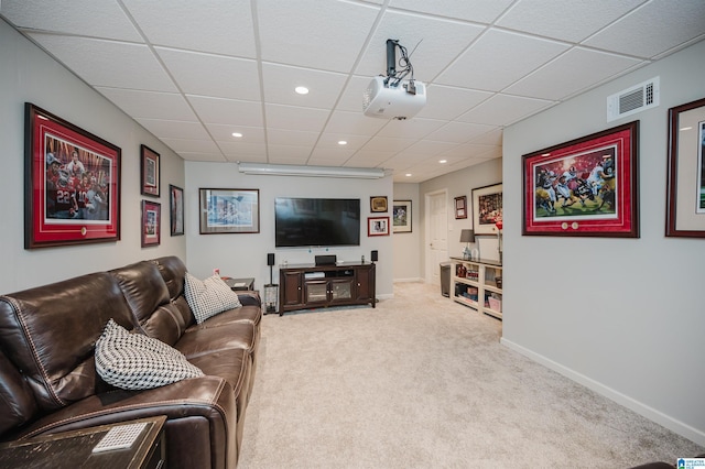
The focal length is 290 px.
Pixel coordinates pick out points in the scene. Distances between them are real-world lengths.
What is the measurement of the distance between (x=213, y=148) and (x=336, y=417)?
336 cm

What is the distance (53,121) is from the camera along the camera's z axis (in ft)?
5.49

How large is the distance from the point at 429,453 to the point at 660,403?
162 centimetres

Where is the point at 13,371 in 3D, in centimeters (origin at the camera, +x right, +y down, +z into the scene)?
(-130, 53, 110)

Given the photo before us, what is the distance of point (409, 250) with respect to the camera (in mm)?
6621

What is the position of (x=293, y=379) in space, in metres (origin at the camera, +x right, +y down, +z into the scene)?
(-0.50, 1.23, 2.43)

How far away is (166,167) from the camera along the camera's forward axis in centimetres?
354

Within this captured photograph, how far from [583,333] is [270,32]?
312 centimetres

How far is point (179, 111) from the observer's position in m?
2.52

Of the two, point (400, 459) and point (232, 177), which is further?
point (232, 177)

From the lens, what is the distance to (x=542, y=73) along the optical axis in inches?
78.0

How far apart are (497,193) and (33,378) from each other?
16.0ft

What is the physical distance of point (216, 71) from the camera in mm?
1902

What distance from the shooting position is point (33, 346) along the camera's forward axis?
1145 millimetres

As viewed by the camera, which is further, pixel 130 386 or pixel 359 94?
pixel 359 94

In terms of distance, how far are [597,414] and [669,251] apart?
1.19m

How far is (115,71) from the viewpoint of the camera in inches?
73.8

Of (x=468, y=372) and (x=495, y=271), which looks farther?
(x=495, y=271)

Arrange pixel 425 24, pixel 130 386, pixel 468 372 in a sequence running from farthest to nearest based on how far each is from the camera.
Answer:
pixel 468 372
pixel 425 24
pixel 130 386

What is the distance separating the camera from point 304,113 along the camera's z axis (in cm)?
261

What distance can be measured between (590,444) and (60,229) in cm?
344

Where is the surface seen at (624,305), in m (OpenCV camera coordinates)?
(1.97, 0.52, 2.08)

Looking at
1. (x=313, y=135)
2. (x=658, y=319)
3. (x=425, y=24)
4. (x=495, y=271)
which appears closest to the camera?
(x=425, y=24)
